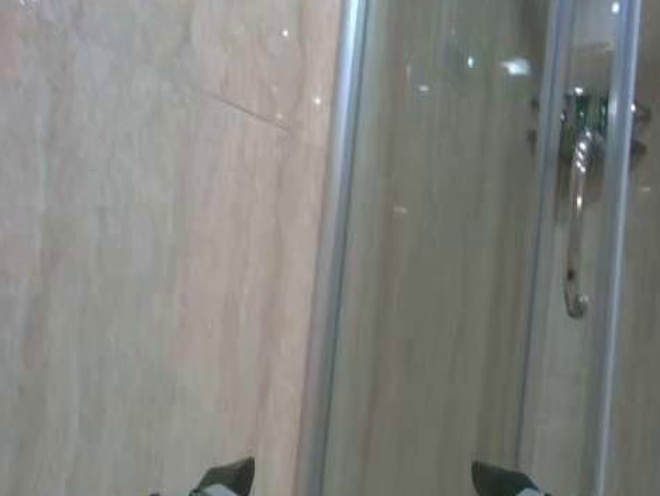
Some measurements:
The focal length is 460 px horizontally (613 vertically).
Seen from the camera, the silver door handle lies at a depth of 51.3 cm.
